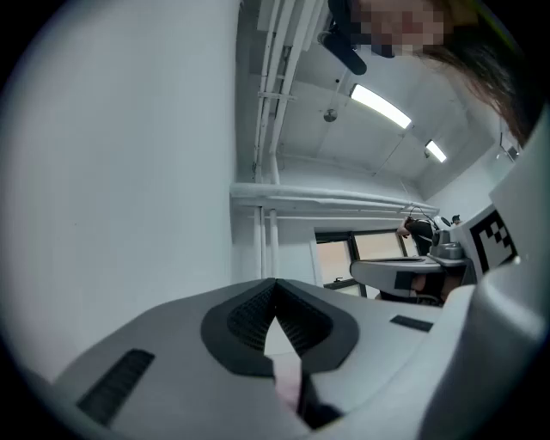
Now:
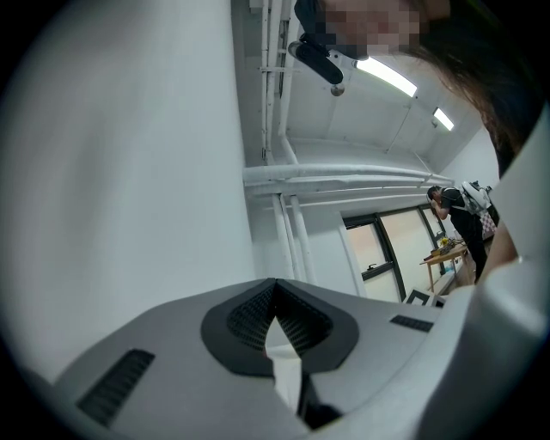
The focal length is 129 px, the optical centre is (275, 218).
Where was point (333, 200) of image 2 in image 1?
[310, 217]
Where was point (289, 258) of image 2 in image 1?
[259, 262]
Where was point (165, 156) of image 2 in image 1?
[173, 211]
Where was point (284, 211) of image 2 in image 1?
[262, 223]
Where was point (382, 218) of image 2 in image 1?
[356, 237]
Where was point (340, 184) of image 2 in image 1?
[316, 205]
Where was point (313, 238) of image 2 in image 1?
[284, 248]
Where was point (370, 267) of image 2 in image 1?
[337, 280]
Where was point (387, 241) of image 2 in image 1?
[357, 258]
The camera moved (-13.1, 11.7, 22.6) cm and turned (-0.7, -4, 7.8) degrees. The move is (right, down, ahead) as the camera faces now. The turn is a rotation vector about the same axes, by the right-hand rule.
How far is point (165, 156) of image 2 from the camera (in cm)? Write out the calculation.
Match in image 1: (173, 211)
Lens distortion: too large to triangulate
Depth by eye ≈ 16.3 cm
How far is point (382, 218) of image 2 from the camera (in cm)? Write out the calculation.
Match in image 1: (356, 237)
Lens distortion: too large to triangulate
Depth by eye ≈ 195.3 cm
